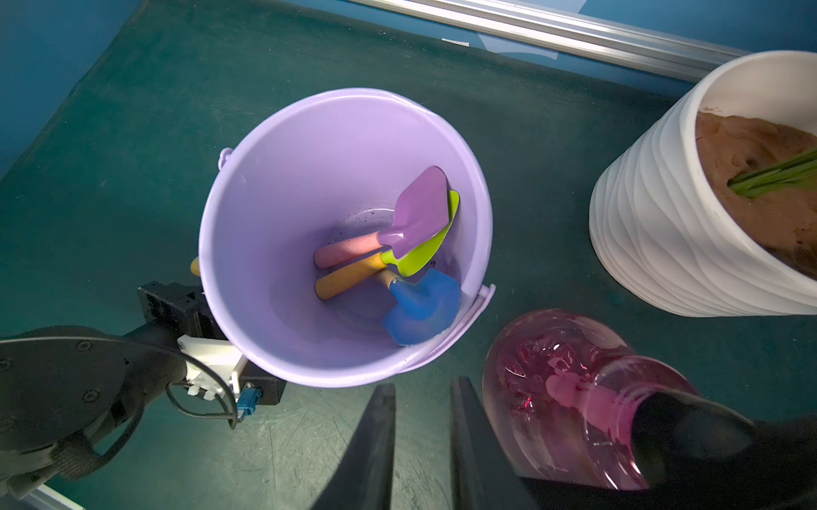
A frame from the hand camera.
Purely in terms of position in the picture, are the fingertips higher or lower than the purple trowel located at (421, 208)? In the picture, the fingertips appear lower than the purple trowel located at (421, 208).
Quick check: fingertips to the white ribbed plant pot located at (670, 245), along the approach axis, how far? About 6.2 in along the axis.
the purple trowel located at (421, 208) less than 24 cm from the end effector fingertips Yes.
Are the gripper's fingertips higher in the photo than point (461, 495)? Yes.
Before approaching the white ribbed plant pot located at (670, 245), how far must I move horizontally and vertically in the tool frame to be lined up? Aligning the claw with the white ribbed plant pot located at (670, 245) in the gripper's frame takes 8.8 in to the right and 1.1 in down.
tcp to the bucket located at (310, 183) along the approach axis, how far 8.8 in from the fingertips.
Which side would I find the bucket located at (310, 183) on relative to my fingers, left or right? Going by the photo, left.
